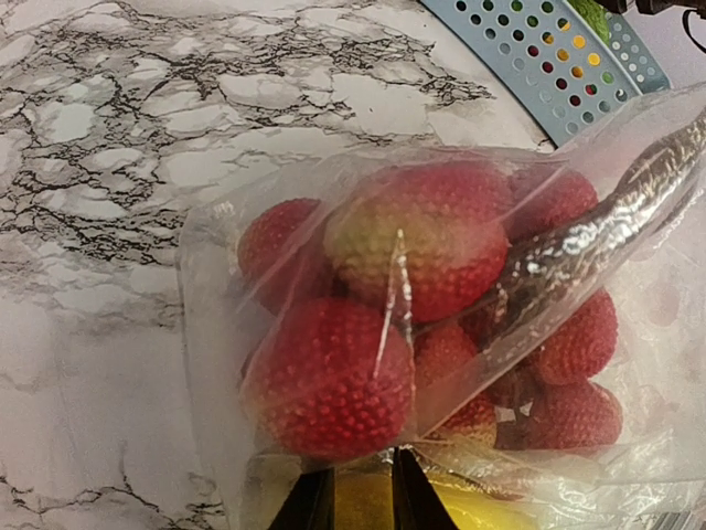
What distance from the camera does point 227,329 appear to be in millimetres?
123

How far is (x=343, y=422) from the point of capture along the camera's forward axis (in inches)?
2.64

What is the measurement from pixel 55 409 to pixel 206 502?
0.064 m

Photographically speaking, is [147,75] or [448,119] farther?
[448,119]

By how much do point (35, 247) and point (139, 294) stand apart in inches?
1.92

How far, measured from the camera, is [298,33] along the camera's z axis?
0.178 meters

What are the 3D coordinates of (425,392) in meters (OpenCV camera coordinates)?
(0.014, 0.025, 0.073)

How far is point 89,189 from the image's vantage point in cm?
11.8

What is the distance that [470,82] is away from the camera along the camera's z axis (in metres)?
0.226

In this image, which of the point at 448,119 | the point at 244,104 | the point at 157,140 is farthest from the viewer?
the point at 448,119

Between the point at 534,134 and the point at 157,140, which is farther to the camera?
the point at 534,134

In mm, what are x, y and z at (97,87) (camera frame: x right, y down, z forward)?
(-119, -84, 126)

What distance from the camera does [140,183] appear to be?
0.127 m

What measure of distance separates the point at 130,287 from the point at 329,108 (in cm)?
12.2

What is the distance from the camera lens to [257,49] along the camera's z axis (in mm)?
165

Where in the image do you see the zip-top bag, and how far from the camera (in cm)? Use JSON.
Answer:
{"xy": [215, 266], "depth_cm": 13.1}

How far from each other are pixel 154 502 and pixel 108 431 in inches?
1.18

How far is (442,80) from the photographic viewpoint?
21.4 centimetres
